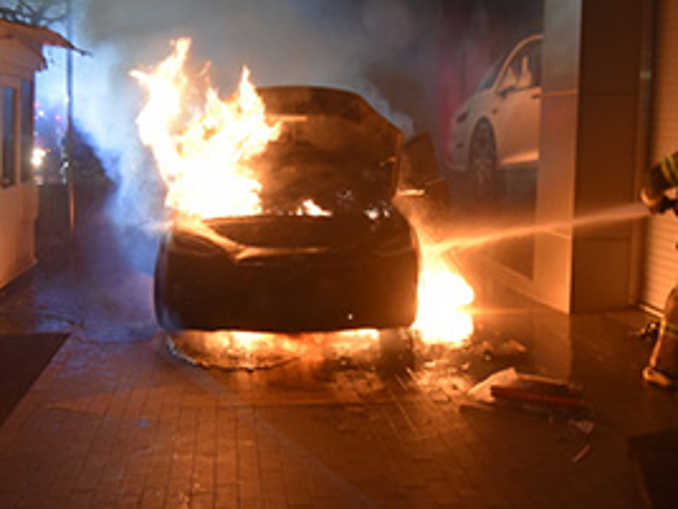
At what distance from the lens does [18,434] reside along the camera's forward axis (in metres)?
4.12

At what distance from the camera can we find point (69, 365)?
17.3ft

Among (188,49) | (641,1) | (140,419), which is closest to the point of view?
(140,419)

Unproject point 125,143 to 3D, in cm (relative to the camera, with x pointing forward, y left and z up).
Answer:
(1629, 488, 254)

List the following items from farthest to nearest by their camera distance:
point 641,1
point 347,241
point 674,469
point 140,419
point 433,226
point 433,226 > point 641,1 > point 347,241 > point 140,419 > point 674,469

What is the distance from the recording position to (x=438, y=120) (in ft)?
42.7

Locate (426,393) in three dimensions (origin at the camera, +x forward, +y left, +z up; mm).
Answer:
(5002, -546, -888)

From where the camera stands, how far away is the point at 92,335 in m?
6.08

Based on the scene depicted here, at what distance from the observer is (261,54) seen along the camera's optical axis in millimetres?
12702

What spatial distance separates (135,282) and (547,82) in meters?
4.89

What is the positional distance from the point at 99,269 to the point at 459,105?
20.7 ft

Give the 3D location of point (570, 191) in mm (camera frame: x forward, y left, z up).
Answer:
(7249, -2170, 627)

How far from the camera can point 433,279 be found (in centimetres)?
831

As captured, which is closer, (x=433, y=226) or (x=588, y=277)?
(x=588, y=277)

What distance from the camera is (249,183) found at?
238 inches

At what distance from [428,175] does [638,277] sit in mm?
2530

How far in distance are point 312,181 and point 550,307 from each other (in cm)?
300

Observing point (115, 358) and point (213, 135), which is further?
point (213, 135)

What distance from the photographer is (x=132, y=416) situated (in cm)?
443

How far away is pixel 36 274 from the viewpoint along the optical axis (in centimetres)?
835

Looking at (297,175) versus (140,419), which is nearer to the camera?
(140,419)

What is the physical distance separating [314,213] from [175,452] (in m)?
2.10

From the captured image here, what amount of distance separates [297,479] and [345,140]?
157 inches
